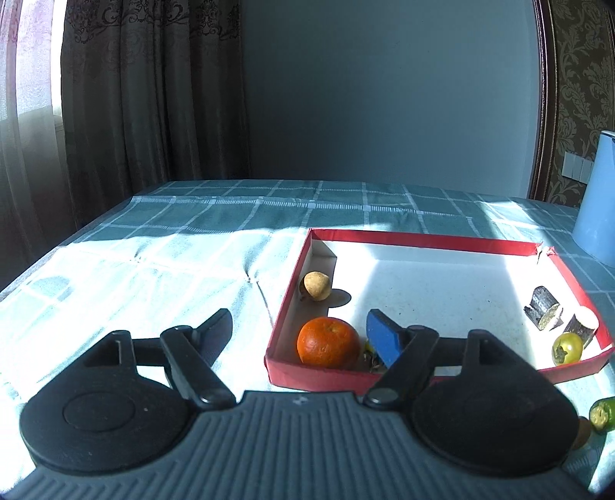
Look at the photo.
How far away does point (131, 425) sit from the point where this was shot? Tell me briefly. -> Looking through the camera, point (131, 425) is about 1.7 inches away.
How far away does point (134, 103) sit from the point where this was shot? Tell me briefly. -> Looking through the camera, point (134, 103) is about 26.6 inches away.
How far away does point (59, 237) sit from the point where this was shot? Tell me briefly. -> Looking through the camera, point (59, 237) is about 23.5 inches away.
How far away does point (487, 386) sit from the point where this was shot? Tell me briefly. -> Looking through the camera, point (487, 386) is about 2.2 inches away.
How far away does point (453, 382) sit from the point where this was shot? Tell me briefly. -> Looking through the camera, point (453, 382) is about 2.3 inches away.
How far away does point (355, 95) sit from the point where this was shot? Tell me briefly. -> Looking through the camera, point (355, 95) is about 39.7 inches away.
